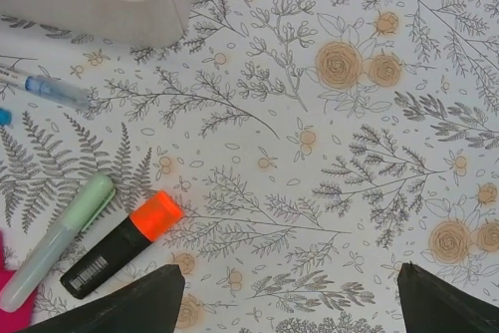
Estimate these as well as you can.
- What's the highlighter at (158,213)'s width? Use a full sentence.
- In reality, the highlighter at (158,213) is 1.0 in wide.
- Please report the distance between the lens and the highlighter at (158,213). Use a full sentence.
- The depth of the highlighter at (158,213) is 11.8 in.
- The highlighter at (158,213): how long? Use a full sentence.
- The estimated length of the highlighter at (158,213) is 4.1 in.
